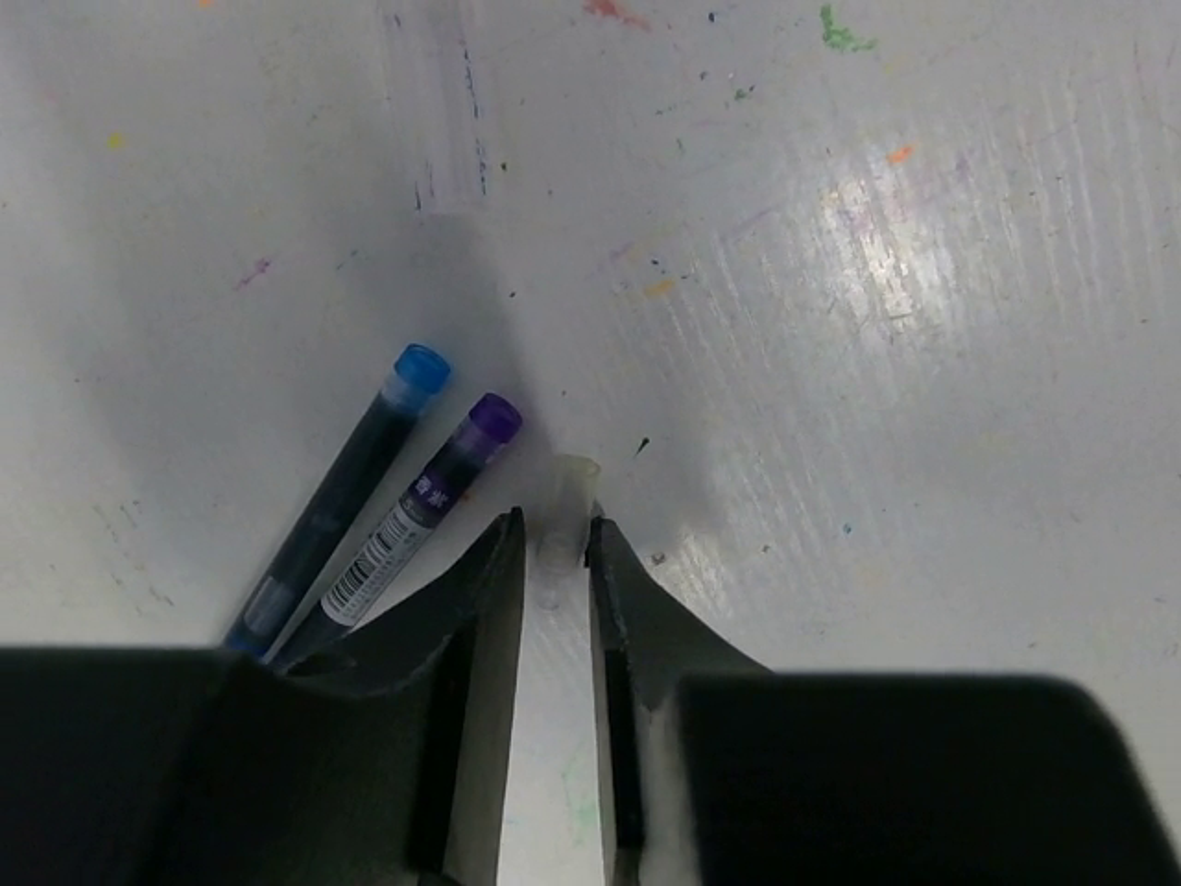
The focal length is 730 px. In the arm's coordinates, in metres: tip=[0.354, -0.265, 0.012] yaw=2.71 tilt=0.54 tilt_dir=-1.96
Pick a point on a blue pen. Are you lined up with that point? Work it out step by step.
Blue pen: at (419, 373)
Spot straight below the gripper: (560, 527)
Offset right in the image ≈ -0.025 m
Offset up in the image ≈ 0.035 m
Image right, in the arm's axes = (cos(yaw), sin(yaw)) = (cos(2.71), sin(2.71)) = (-0.908, 0.418)
Image up, in the arm's axes = (-sin(yaw), cos(yaw)) = (-0.418, -0.908)
Move = offset right × image right + offset up × image up = -0.025 × (-0.908, 0.418) + 0.035 × (-0.418, -0.908) = (0.008, -0.042) m
Target = tip + move = (0.354, -0.265) + (0.008, -0.042) = (0.362, -0.307) m
Distance to move = √(0.008² + (-0.042)²) = 0.043 m
Lined up (within 0.02 m)? 0.043 ≥ 0.02, so no
